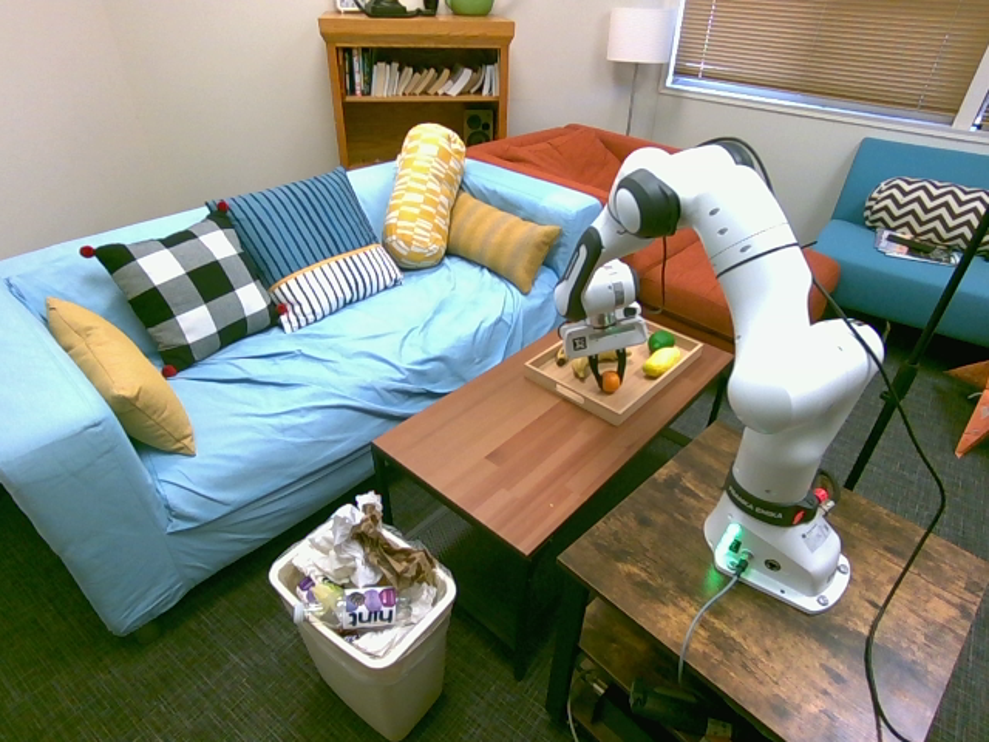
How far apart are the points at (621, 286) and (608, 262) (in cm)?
13.5
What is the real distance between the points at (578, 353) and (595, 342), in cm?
4.6
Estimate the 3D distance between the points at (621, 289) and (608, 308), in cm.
4.7
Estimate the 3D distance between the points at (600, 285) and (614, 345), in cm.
22.6
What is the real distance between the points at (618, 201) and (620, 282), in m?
0.221
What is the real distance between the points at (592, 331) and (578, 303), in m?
0.198
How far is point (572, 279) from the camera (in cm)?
121.6
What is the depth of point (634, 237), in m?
1.079
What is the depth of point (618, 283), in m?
1.256
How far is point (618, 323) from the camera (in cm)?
140.9
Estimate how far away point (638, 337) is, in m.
1.429
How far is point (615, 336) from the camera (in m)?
1.424
